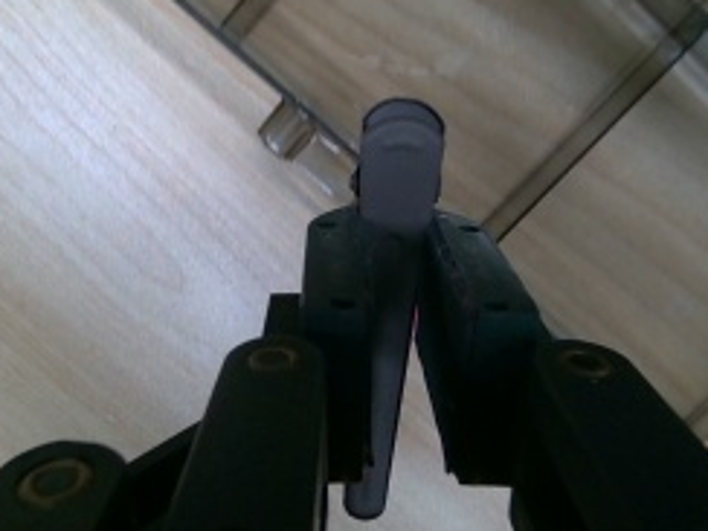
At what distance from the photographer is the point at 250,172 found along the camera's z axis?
0.15m

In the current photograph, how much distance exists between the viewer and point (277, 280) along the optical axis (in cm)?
15.6

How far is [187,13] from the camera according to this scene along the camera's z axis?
0.466 ft

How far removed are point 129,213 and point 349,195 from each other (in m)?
0.05

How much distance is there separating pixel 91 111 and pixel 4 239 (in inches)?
1.57

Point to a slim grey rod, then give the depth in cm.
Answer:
(393, 253), 9.2 cm

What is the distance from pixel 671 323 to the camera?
0.511 ft

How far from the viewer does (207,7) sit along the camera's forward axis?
0.14 metres

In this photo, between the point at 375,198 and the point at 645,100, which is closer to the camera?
the point at 375,198

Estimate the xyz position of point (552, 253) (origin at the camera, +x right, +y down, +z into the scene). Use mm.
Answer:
(48, -3, 153)

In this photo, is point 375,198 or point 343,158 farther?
point 343,158

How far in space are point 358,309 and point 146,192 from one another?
96 mm

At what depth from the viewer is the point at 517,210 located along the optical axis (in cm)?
15.0

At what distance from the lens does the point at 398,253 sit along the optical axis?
9.2 cm

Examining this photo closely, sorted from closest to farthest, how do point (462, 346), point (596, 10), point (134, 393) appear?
point (462, 346) → point (596, 10) → point (134, 393)

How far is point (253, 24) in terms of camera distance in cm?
14.2

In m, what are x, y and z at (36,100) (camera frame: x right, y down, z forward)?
(-0.076, -0.040, 0.147)

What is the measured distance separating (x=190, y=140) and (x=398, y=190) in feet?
0.26
